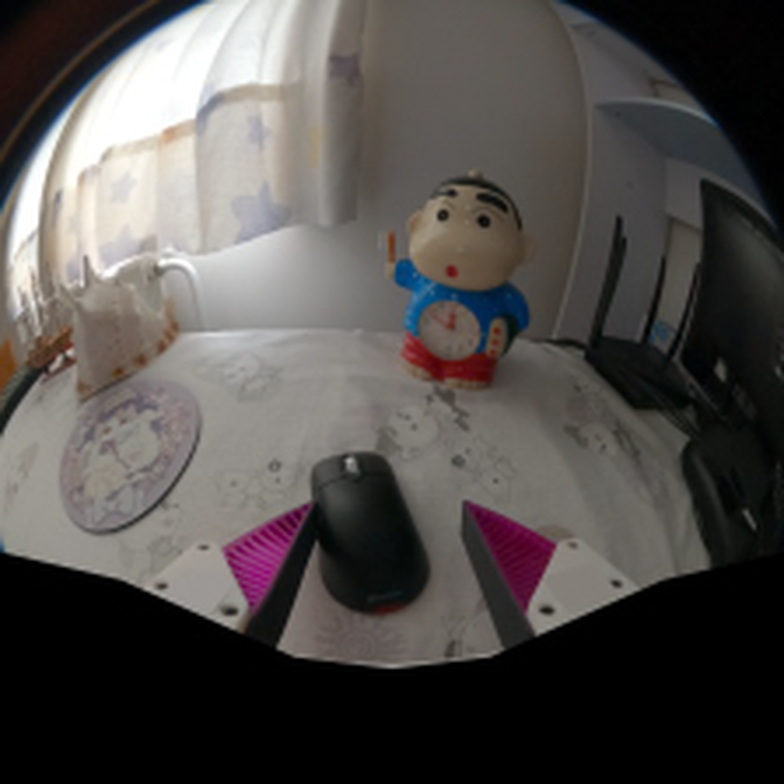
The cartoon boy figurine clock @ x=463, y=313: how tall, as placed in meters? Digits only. 0.207
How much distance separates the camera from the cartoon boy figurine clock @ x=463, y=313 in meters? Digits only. 0.285
